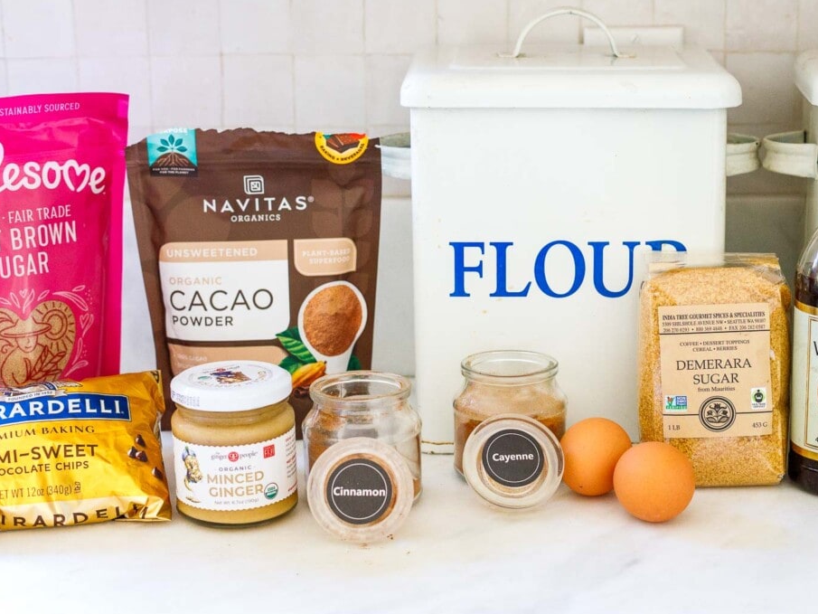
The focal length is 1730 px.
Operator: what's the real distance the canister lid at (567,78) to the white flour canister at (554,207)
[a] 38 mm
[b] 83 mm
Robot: b
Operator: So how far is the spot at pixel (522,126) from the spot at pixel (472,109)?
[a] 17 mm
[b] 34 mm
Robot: b
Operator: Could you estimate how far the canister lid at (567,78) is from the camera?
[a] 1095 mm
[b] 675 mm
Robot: a
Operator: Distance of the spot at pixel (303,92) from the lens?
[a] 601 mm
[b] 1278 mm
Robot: b
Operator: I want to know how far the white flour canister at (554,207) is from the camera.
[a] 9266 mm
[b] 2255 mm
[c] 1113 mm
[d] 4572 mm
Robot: c
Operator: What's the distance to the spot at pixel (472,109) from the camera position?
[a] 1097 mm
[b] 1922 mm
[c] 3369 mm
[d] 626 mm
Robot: a
